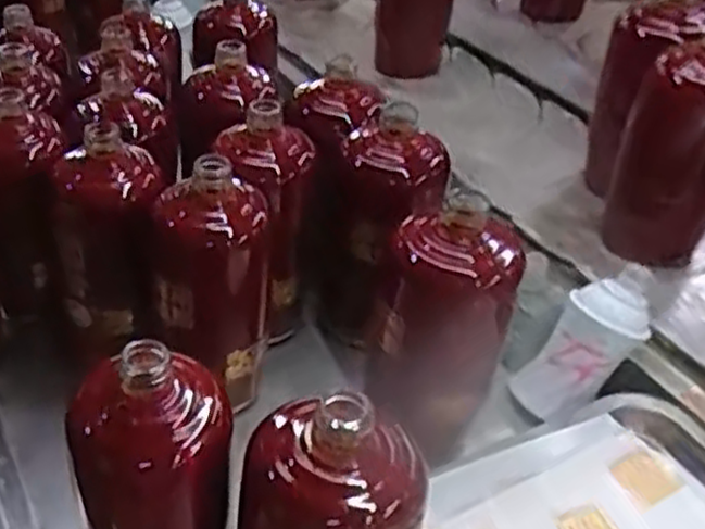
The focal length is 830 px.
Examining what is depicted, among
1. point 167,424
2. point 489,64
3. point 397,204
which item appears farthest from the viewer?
point 489,64

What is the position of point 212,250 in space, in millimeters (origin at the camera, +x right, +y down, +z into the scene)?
(-89, -9, 521)

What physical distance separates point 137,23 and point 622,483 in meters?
0.548

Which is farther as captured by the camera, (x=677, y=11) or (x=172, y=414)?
(x=677, y=11)

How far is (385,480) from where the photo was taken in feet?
1.204

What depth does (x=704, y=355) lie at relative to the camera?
0.657m

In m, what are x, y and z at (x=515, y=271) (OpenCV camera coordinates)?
(0.093, 0.004, 0.526)

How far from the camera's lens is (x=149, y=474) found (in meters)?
0.378

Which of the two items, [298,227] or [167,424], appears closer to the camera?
[167,424]

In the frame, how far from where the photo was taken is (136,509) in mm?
397

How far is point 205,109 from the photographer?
0.690 m

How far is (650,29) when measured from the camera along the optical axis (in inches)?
29.62

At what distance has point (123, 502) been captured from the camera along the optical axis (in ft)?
1.288

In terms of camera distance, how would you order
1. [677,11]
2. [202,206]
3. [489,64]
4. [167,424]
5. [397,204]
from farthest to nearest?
[489,64], [677,11], [397,204], [202,206], [167,424]

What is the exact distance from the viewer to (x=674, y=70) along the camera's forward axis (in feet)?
2.249

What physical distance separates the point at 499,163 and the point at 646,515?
395mm

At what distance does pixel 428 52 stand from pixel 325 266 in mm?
471

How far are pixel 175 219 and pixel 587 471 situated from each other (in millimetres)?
313

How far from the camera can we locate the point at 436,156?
0.613 m

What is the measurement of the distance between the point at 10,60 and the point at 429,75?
21.13 inches

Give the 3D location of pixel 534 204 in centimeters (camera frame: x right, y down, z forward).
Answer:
(16.0, -5.4, 81.2)

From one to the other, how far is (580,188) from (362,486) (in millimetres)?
550

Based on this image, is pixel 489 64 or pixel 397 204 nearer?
pixel 397 204
